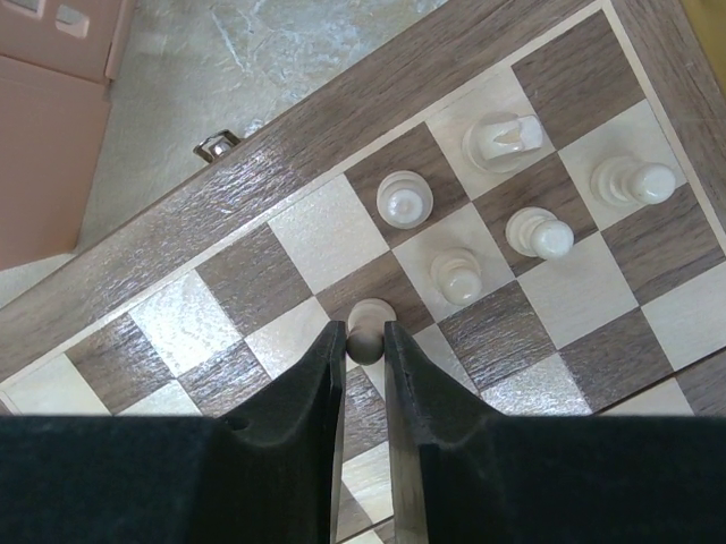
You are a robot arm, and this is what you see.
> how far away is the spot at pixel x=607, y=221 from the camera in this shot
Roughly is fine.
16 cm.
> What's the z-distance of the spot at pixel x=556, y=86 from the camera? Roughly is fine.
15 cm.
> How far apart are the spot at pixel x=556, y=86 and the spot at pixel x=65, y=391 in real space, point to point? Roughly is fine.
20 cm.
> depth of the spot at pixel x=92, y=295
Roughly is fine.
17 cm.
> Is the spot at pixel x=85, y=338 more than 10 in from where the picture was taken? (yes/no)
No.
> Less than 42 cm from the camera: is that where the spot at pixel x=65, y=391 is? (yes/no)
Yes.
